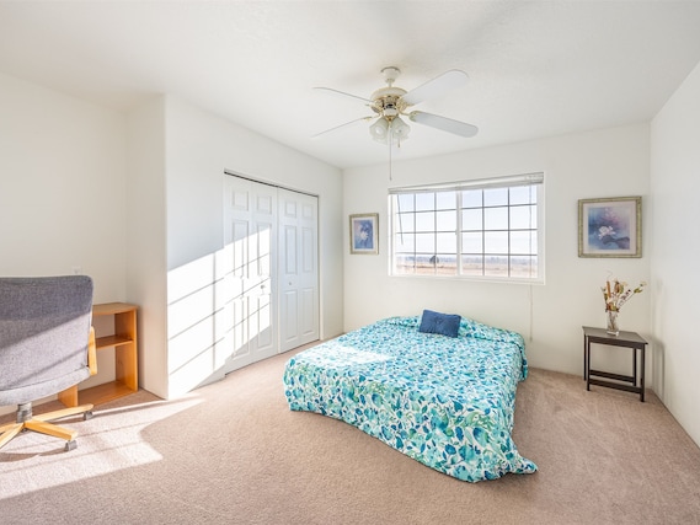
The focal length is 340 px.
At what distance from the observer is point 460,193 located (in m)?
4.30

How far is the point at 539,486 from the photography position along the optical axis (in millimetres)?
1908

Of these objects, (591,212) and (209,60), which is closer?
(209,60)

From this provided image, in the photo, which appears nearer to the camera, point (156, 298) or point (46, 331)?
point (46, 331)

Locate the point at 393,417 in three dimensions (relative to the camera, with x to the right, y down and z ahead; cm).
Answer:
(29, 106, 230)

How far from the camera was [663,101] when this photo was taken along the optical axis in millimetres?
2874

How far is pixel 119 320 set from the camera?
125 inches

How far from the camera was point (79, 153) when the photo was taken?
2953 mm

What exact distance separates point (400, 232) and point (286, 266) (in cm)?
168

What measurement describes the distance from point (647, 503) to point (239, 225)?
12.2 ft

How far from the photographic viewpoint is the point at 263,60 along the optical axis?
231 cm

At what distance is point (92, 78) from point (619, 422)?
15.9ft

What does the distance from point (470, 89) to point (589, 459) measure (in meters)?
2.73

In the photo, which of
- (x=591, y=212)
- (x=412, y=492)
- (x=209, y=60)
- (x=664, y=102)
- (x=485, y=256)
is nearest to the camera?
(x=412, y=492)

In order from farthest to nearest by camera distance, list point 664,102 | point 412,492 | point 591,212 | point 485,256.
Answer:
point 485,256 → point 591,212 → point 664,102 → point 412,492

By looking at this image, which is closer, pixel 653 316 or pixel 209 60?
pixel 209 60

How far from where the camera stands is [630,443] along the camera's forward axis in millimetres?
2332

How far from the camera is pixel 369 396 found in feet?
7.96

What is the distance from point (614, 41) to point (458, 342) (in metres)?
2.63

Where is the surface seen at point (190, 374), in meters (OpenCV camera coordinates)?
(-1.46, 1.02, 3.06)

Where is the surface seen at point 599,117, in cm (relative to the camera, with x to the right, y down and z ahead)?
(235, -137, 321)

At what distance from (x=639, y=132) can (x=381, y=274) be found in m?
3.16

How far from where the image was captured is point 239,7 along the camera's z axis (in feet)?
6.05
